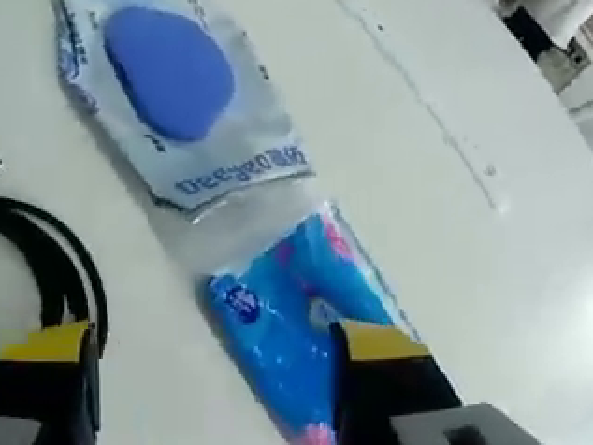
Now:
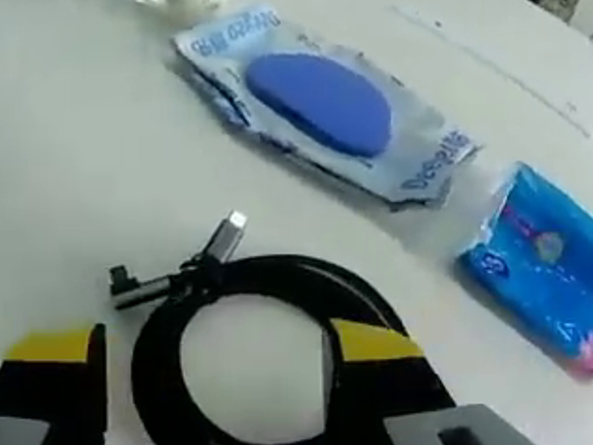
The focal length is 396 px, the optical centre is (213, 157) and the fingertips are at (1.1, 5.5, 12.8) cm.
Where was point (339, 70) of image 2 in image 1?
[207, 42]
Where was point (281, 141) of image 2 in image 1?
[88, 98]
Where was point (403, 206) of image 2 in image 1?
[162, 204]
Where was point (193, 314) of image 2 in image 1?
out of view
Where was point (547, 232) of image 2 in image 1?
[321, 295]
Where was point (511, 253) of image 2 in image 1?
[271, 300]
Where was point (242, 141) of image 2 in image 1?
[63, 89]
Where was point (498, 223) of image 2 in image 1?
[260, 259]
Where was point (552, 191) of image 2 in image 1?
[339, 249]
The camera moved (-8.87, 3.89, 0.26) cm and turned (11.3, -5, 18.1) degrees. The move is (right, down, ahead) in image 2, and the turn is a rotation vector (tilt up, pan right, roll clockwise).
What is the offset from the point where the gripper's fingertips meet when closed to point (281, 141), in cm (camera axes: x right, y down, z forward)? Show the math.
Same point in image 1: (88, 98)
Lens distortion: small
Without the rotation = (88, 98) rotated by (-11.3, 5, -18.1) degrees = (125, 211)
Shift in x = 125 − 281 = -156 px
Pixels from centre = 125 − 213 = -88 px
Depth = (focal length × move right − pixels from centre × move ahead) ÷ shift = (396 × (-8.87) − (-88) × 0.26) ÷ (-156) = (-3512.52 − (-22.88)) ÷ (-156) = -3489.64 ÷ (-156) = 22.4 cm
Right of the camera = (x − centre x) × depth ÷ focal length = (281 − 213) × 22.4 ÷ 396 = 3.8 cm
Down from the camera = (y − centre y) × depth ÷ focal length = (141 − 157) × 22.4 ÷ 396 = -0.9 cm
From the fingertips = (right, down, depth) − fingertips = (3.8, -0.9, 22.4) − (1.1, 5.5, 12.8) = (2.7, -6.4, 9.6) cm
Would closing now pinch that exact spot? no
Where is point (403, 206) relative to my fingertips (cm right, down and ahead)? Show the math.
Same point in image 1: (162, 204)
Lens distortion: too large to triangulate
Depth by eye ≈ 18.2 cm
Right of the camera ≈ 9.5 cm
Down from the camera ≈ 2.5 cm
From the fingertips = (right, down, depth) − fingertips = (9.5, 2.5, 18.2) − (1.1, 5.5, 12.8) = (8.4, -3.0, 5.4) cm
Would closing now pinch that exact spot? no
